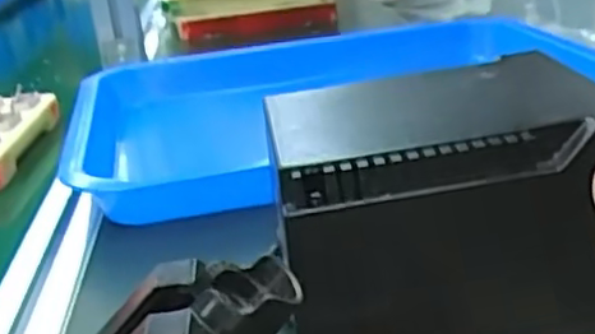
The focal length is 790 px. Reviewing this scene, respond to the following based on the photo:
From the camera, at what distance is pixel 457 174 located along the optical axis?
28.5 cm

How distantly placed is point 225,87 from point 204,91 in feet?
0.060

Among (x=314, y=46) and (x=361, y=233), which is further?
(x=314, y=46)

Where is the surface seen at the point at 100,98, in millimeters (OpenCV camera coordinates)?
(-165, -57, 663)

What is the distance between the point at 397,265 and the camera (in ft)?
0.965

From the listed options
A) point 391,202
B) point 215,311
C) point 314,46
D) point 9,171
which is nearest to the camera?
point 215,311

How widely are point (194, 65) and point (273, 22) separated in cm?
31.1

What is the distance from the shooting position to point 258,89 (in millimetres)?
700

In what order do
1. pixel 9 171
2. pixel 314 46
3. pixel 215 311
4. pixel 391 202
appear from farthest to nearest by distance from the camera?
pixel 314 46
pixel 9 171
pixel 391 202
pixel 215 311

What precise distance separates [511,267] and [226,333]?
119mm

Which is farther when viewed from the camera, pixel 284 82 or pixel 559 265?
pixel 284 82

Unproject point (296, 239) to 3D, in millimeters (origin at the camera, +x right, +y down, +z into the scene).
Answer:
(0, 26, 287)

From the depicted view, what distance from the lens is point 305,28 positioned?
0.993m

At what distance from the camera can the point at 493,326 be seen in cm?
30.0

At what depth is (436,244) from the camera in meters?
0.292

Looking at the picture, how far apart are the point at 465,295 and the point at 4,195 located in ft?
1.300

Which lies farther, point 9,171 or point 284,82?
point 284,82

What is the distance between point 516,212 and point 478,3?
4.372 feet

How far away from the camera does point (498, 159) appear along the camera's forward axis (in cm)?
28.5

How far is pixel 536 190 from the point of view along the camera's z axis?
0.287 m

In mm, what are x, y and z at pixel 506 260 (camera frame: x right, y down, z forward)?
(77, 35, 293)

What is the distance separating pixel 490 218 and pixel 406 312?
4.8cm

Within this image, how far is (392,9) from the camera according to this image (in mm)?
1480
